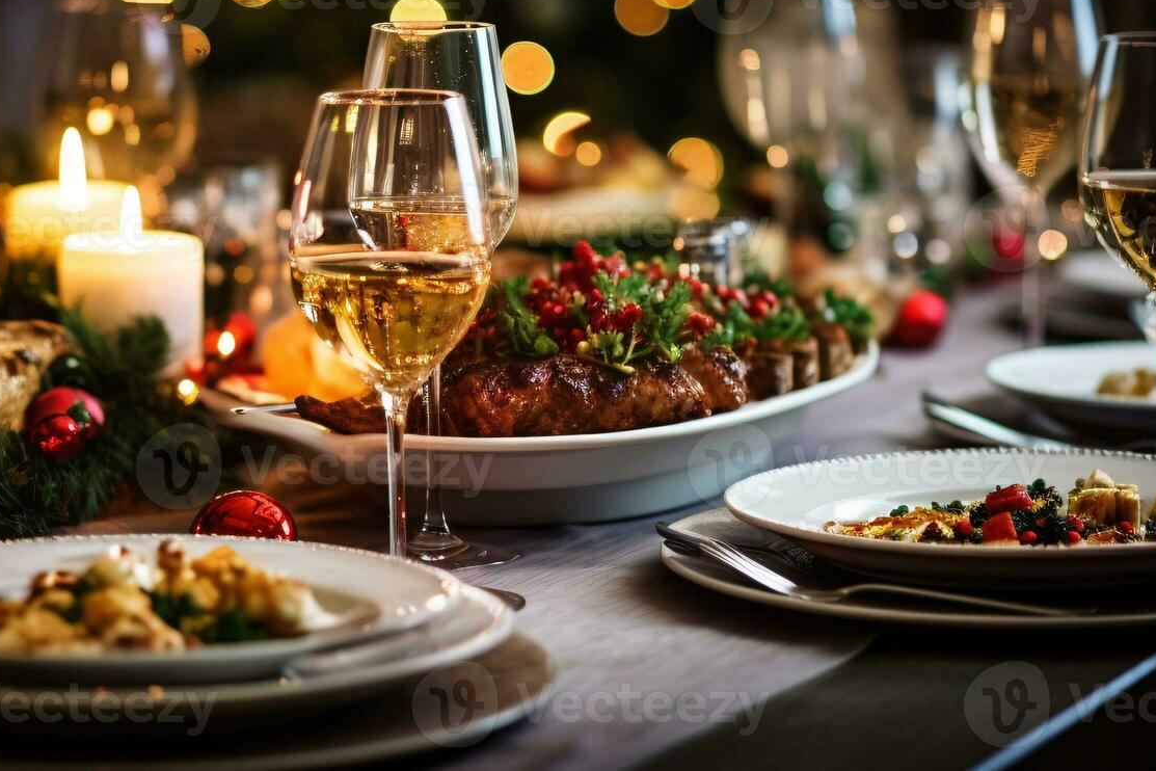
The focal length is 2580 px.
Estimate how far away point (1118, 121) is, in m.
1.19
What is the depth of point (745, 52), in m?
1.72
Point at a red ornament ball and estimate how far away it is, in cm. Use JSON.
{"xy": [245, 516], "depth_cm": 105.8}
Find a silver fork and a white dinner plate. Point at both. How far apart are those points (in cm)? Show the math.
Silver fork: pixel (847, 591), depth ≈ 98.0 cm
White dinner plate: pixel (12, 567), depth ≈ 94.4 cm
Difference across the image ≈ 31.2 cm
Depth difference = 98.0 - 94.4 = 3.6 cm
Total distance = sqrt(difference across the image^2 + depth difference^2) = sqrt(31.2^2 + 3.6^2) = 31.4 cm
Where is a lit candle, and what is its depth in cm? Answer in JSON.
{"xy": [138, 278], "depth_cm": 130.0}
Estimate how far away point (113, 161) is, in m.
1.55
